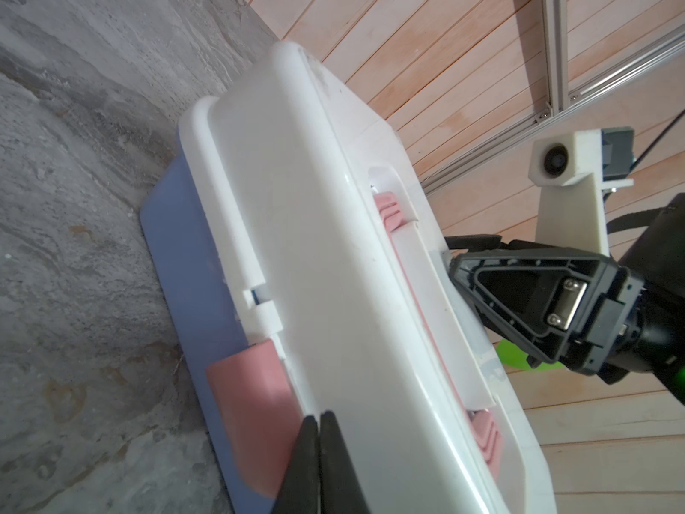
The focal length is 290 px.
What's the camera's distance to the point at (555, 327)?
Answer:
185 mm.
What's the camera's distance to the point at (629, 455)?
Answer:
562 mm.
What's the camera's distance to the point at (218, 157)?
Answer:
121 mm.
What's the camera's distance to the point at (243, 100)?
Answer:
115 mm.
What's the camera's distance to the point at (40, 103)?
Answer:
144 mm.
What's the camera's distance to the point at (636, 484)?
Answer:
549 mm.
